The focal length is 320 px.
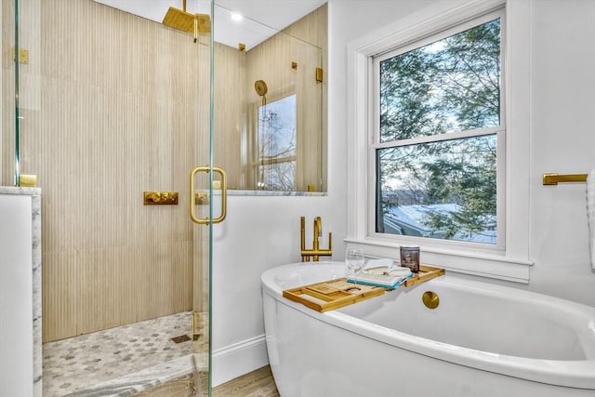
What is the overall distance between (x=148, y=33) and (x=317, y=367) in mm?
2680

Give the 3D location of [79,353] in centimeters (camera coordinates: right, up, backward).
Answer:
(-136, -97, -200)

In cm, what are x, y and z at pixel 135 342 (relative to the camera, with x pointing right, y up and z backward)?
(-111, -98, -218)

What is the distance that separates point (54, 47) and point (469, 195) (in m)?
2.83

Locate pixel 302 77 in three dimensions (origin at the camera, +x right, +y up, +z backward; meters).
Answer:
(0.04, 0.92, -2.44)

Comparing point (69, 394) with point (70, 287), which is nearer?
point (69, 394)

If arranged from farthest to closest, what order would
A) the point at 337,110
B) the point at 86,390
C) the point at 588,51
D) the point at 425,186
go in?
the point at 337,110, the point at 425,186, the point at 86,390, the point at 588,51

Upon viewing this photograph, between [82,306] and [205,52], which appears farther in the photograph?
[82,306]

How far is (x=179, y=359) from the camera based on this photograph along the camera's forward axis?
200 cm

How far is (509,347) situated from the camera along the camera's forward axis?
1362 mm

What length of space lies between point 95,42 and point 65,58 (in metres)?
0.25

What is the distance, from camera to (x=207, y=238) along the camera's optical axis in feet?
5.16

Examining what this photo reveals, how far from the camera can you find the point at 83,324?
7.30 feet

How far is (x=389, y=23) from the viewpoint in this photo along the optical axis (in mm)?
2131

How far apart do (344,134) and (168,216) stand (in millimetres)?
1559

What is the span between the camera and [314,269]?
1.93m

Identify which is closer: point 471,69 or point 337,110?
point 471,69

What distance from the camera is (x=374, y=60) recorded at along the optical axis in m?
2.35

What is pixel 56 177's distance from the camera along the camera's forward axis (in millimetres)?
2162

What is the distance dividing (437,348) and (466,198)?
1.18 m

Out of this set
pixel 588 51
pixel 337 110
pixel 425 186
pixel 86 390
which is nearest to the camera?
pixel 588 51

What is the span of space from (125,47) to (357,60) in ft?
5.77

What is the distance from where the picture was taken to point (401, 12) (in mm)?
2062
